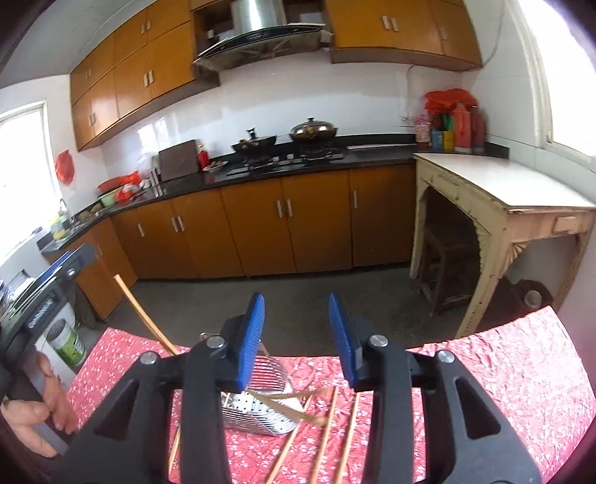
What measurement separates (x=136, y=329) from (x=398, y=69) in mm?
2675

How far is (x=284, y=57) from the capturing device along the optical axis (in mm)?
1289

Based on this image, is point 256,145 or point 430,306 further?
point 256,145

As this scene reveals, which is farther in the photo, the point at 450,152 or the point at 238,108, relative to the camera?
the point at 238,108

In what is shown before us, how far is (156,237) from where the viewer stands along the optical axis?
4.863 feet

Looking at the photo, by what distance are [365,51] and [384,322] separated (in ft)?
5.30

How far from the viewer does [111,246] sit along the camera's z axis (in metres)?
1.45

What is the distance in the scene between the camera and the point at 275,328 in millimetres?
1186

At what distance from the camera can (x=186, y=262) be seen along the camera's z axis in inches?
61.98

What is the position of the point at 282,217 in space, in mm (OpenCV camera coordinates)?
(-86, -146, 1336)

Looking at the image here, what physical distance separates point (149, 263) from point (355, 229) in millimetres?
1631

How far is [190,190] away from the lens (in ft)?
4.24

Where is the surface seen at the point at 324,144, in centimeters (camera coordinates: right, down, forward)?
(16.9, -61.7, 133.4)

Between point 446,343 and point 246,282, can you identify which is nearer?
point 446,343

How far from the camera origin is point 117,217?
1.43m

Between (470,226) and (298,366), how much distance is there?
3.714 ft

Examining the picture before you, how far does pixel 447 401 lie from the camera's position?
0.150 ft

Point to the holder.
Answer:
[261, 409]
